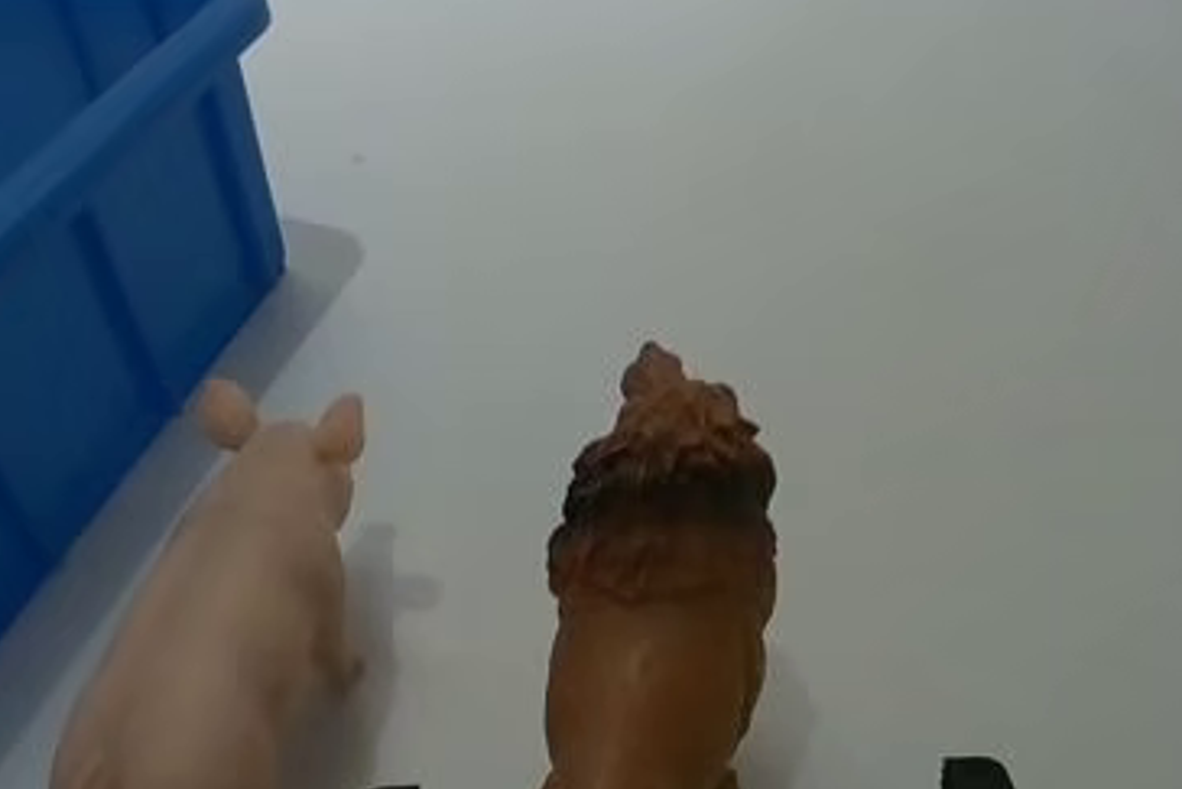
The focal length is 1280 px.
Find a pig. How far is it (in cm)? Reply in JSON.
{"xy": [219, 680], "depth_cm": 18.1}
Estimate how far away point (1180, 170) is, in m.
0.346
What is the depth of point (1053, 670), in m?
0.236
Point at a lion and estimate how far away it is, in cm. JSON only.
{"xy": [654, 644], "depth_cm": 16.7}
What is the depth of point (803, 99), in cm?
37.7
